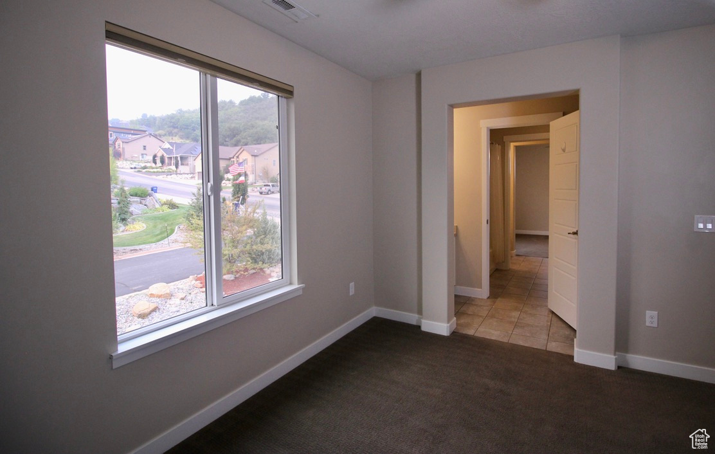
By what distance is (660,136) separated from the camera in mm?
2889

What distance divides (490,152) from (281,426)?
4865 millimetres

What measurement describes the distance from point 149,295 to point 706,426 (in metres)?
3.34

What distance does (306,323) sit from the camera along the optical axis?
10.7ft

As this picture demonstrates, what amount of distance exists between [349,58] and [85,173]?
234 cm

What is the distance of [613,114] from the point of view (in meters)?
2.92

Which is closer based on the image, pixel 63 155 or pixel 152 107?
pixel 63 155

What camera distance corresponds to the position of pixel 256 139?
2.85m

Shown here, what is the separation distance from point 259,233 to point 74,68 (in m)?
1.49

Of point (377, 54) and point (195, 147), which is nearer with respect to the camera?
point (195, 147)

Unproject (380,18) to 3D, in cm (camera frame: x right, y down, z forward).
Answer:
(15, -140, 258)

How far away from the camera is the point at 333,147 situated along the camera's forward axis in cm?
353

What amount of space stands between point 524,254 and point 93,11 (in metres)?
7.98

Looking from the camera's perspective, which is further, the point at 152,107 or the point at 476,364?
the point at 476,364

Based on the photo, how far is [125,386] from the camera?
193 centimetres

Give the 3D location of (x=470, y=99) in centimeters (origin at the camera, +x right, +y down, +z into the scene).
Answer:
(101, -114, 346)

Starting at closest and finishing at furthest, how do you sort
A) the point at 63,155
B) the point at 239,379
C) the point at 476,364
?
the point at 63,155
the point at 239,379
the point at 476,364

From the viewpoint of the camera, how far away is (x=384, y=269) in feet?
13.8

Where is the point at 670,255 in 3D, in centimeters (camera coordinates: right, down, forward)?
(236, 22, 291)

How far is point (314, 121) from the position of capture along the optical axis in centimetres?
329

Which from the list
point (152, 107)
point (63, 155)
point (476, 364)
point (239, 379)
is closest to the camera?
point (63, 155)

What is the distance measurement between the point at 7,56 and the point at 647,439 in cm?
362

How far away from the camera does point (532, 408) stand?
2.51 meters
